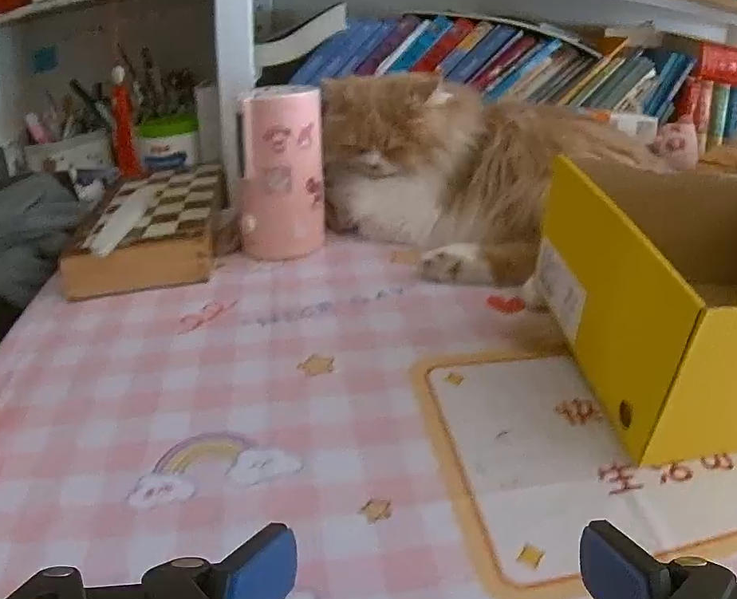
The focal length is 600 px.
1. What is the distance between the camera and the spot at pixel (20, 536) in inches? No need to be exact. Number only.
11
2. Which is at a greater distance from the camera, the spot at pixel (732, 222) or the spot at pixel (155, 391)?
spot at pixel (732, 222)
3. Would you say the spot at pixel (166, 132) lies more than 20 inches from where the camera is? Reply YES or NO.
YES
